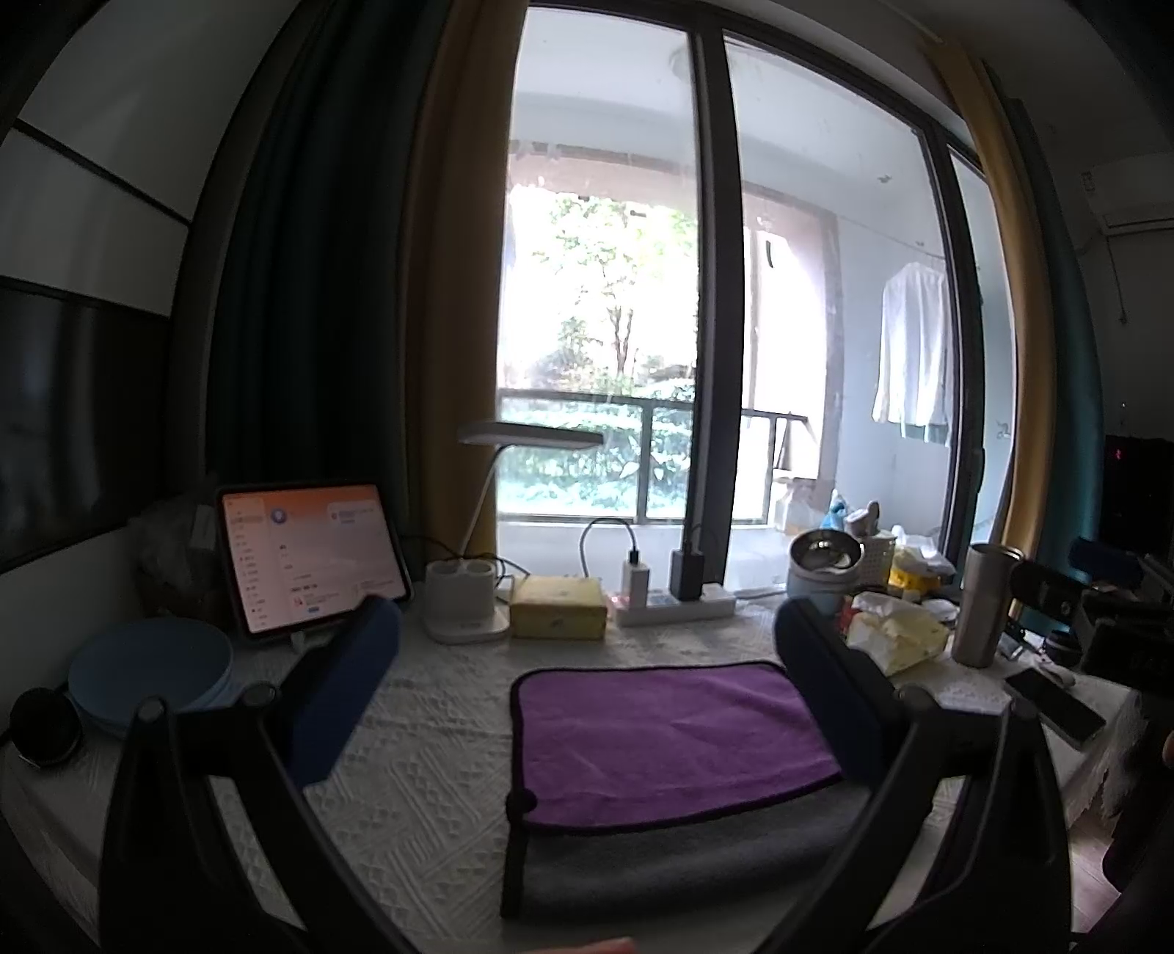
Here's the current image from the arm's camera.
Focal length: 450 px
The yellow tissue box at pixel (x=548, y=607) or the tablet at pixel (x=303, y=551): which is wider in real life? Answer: the tablet
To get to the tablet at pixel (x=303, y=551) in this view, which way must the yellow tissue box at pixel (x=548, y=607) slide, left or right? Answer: left
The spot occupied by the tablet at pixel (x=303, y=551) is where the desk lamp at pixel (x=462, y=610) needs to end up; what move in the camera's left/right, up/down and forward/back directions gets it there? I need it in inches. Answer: left by 7.2 in / up by 3.1 in / back by 3.1 in
